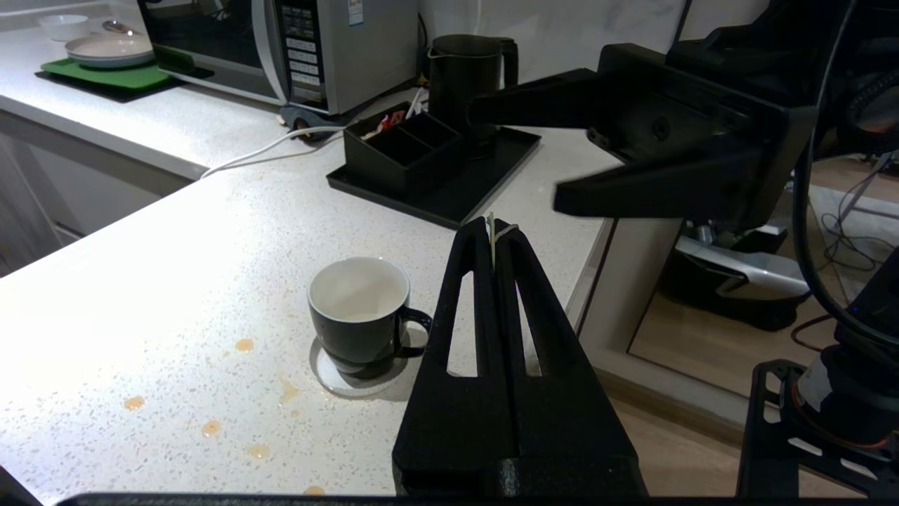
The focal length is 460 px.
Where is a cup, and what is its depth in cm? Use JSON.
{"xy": [357, 294], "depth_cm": 42.1}
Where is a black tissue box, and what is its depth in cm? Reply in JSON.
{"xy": [407, 159], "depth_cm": 72.4}
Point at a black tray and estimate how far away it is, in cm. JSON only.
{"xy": [447, 204], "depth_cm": 69.6}
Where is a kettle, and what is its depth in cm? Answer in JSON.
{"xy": [466, 57], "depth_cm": 71.3}
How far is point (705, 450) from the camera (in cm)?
133.2
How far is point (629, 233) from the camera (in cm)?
111.4
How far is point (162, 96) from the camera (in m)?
0.986
